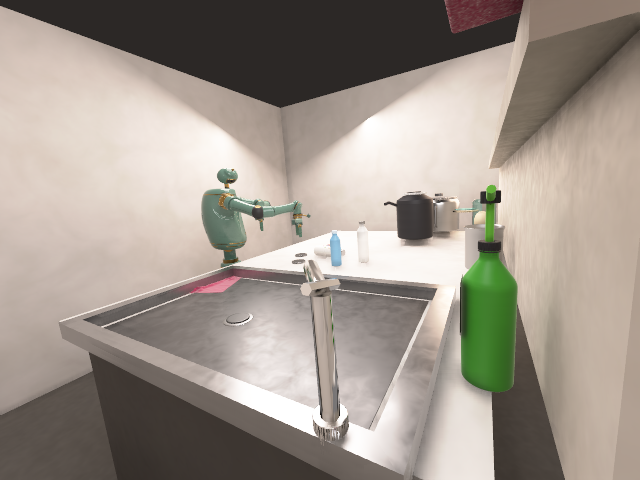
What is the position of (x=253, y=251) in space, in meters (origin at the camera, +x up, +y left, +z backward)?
(-0.159, 0.921, -3.838)

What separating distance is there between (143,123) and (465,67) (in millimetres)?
3347

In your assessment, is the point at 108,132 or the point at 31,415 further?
the point at 108,132

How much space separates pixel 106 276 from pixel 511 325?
282.9 centimetres

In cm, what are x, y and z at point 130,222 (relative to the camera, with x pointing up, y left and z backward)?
(15.8, 170.6, -249.5)

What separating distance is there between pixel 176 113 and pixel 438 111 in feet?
9.45

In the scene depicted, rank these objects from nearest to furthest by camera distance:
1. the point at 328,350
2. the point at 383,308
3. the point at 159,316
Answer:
the point at 328,350 < the point at 383,308 < the point at 159,316

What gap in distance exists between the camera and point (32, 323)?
1.96 meters

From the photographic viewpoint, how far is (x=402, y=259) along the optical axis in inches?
69.30

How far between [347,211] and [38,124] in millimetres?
3182

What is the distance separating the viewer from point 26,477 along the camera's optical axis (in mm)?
1387

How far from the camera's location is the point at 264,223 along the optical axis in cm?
402.1

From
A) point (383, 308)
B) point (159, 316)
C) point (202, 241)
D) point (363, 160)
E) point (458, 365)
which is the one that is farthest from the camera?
point (363, 160)

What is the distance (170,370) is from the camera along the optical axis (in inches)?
26.36

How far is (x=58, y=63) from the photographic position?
2.06 metres

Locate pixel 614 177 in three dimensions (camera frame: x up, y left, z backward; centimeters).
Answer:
(6.2, -29.2, -27.4)

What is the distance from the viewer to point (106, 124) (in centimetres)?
232.4

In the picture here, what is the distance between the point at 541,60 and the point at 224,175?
2130mm

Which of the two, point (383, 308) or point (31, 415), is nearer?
point (383, 308)

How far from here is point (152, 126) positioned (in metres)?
2.65

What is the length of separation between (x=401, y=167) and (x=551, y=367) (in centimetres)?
330.1

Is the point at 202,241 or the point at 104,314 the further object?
the point at 202,241

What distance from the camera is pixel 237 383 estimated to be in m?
0.60
